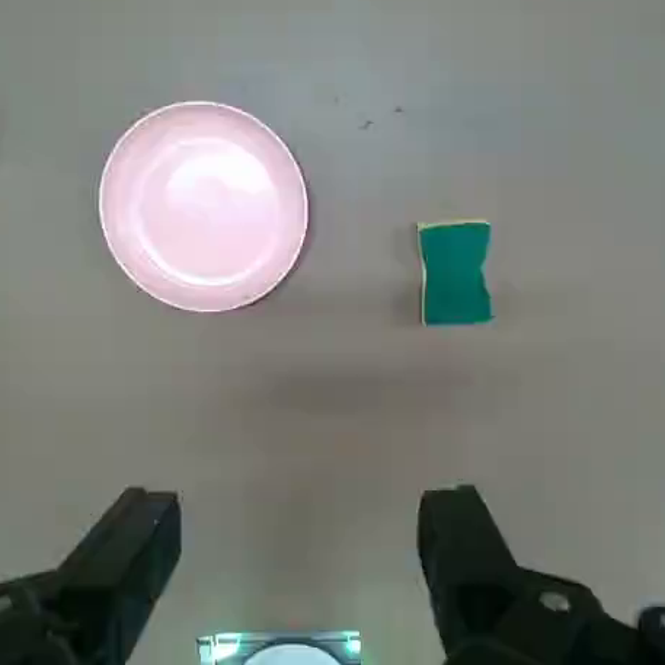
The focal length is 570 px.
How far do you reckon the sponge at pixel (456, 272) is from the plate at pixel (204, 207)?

10.2in

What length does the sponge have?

4.1in

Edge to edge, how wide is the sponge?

2.5in

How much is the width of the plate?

7.9in

